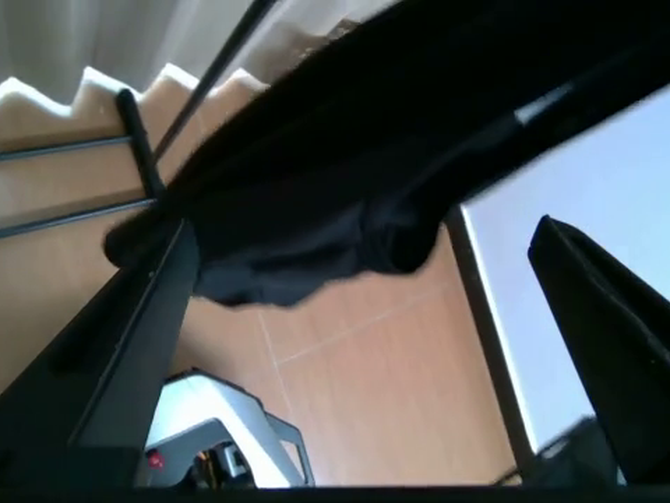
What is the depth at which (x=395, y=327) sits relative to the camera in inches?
60.31

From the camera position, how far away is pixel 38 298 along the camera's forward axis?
1001 millimetres

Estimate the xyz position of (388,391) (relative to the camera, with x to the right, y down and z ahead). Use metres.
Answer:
(0.173, 0.453, 1.472)

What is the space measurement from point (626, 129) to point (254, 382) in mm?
1201

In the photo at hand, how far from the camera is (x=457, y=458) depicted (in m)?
1.579

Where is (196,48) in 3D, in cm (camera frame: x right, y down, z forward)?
(-34.5, -50.5, 113.3)

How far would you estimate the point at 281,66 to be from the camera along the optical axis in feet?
4.227

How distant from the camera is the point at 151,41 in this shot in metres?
0.949

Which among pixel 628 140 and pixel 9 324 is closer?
pixel 9 324

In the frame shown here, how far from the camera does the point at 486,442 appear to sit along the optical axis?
1668 mm

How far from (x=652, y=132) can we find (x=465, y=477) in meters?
1.228

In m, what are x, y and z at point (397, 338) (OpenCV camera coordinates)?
(0.207, 0.291, 1.527)

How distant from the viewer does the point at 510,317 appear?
5.369 ft

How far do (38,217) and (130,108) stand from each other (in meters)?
0.347

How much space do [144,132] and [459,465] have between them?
1.457 meters

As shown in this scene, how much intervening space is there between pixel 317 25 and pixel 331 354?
90.3cm

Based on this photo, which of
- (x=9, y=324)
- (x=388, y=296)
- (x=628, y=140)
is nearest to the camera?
(x=9, y=324)

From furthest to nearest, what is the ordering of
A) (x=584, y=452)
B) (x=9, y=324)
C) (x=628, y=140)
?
1. (x=628, y=140)
2. (x=9, y=324)
3. (x=584, y=452)

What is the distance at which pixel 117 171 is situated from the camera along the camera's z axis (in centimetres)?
113.5

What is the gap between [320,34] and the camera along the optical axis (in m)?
1.147

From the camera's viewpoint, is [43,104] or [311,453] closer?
[43,104]

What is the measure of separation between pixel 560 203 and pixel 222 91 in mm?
1065

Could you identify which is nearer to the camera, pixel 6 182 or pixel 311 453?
pixel 6 182
